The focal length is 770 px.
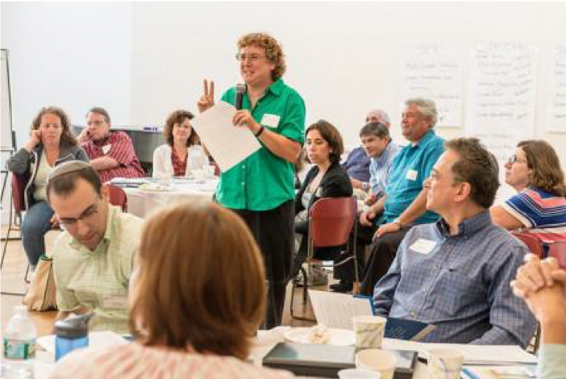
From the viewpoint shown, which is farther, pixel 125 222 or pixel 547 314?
pixel 125 222

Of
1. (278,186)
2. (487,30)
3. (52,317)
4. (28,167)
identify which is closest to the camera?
(52,317)

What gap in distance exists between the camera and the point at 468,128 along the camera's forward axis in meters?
7.48

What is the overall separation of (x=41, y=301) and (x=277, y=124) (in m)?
1.70

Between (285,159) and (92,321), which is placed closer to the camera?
(92,321)

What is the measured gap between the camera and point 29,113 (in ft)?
30.0

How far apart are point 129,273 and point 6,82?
553 cm

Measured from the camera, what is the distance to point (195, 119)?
12.3 ft

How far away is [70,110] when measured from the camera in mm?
9414

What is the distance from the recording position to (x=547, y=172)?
4.26 metres

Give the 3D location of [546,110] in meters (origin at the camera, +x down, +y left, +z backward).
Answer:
(-0.74, -2.46, -7.19)

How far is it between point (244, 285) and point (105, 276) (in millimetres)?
1416

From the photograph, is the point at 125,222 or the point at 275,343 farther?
the point at 125,222

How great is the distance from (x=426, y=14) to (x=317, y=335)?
608cm

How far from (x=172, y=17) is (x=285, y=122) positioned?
5333 millimetres

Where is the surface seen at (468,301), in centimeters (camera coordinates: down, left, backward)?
(36, -59, -247)

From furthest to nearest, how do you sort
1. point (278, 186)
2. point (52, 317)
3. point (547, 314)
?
point (278, 186) > point (52, 317) > point (547, 314)

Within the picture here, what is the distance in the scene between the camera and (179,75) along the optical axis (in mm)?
8766

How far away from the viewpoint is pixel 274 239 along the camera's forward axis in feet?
12.4

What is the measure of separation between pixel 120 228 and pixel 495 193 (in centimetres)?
126

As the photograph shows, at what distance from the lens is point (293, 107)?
3799 mm

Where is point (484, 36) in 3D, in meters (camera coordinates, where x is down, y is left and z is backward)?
(-1.47, -1.94, -7.39)

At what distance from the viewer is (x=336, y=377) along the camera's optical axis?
1.73 metres
